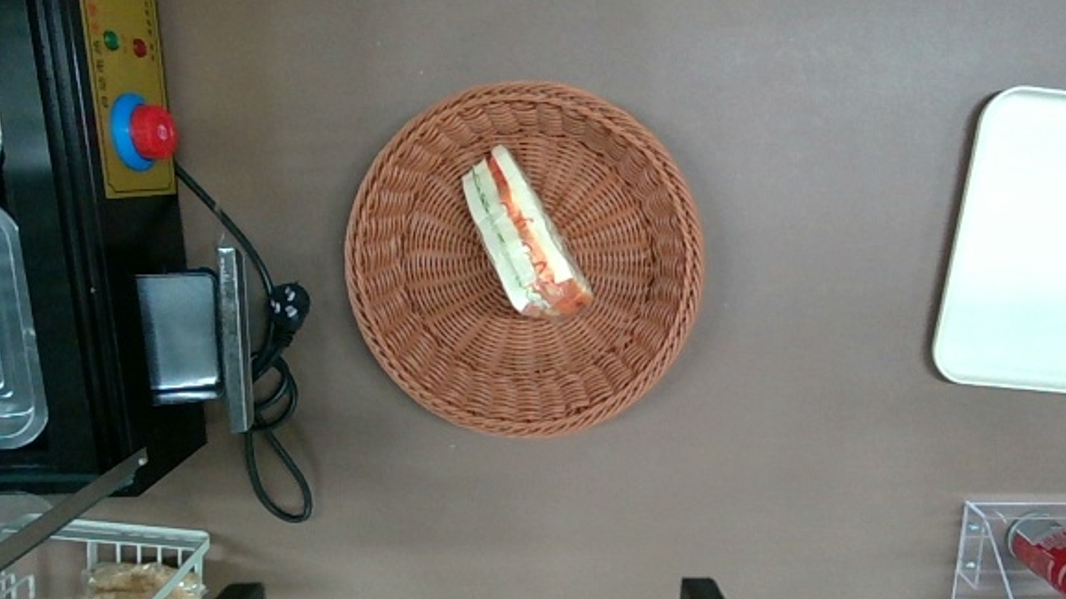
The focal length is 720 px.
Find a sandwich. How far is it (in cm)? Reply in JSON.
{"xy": [525, 232], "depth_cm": 53.0}
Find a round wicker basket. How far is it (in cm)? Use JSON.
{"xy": [425, 345], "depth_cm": 62.4}
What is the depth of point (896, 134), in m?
0.618
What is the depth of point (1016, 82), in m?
0.610
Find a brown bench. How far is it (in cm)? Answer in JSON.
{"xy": [794, 23], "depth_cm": 59.8}
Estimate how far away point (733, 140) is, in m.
0.617
